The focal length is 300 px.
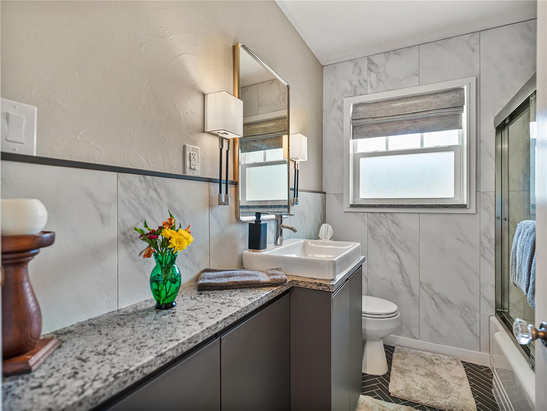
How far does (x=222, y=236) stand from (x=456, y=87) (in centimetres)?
222

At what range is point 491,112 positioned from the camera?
2.28m

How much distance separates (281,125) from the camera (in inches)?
79.7

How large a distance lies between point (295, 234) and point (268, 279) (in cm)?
109

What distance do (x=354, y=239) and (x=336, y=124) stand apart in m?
1.08

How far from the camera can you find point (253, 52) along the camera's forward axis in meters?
1.78

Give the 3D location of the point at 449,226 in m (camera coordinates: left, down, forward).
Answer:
(-1.41, 0.17, 2.41)

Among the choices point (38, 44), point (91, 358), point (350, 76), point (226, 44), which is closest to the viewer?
point (91, 358)

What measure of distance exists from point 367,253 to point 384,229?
0.26 m

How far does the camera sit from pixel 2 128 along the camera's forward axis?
0.71 metres

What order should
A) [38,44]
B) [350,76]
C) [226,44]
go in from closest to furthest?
[38,44], [226,44], [350,76]

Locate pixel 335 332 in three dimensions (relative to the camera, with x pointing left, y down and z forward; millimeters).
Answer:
(-283, 577, 1375)

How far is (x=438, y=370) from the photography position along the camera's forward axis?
219 cm

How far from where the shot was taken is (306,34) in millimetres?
2438

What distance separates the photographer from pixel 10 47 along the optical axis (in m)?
0.74

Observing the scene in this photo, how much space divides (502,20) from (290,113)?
1.70m

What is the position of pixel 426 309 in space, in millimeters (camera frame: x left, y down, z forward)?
(-1259, 856, 2484)

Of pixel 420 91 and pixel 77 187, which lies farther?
pixel 420 91

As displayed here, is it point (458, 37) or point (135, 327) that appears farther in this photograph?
point (458, 37)

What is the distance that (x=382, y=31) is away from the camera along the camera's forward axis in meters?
2.40

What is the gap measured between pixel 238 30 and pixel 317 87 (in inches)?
51.1

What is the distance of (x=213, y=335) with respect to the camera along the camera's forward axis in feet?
2.95

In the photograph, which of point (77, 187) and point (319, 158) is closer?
point (77, 187)
